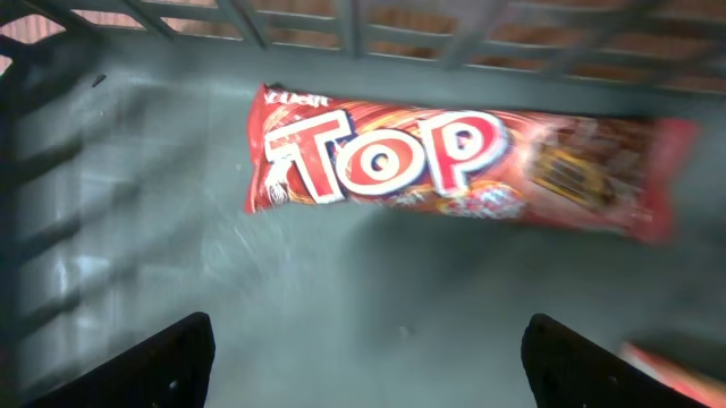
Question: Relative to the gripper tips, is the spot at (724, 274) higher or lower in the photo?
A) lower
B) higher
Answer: B

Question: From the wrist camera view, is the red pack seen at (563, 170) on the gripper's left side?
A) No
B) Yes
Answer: A

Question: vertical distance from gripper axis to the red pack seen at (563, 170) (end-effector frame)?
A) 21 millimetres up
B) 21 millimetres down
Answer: A

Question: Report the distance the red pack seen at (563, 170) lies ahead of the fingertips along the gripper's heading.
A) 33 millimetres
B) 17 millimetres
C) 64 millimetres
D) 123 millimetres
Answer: C

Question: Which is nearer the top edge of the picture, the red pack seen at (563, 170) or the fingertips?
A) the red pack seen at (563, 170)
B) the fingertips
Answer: A

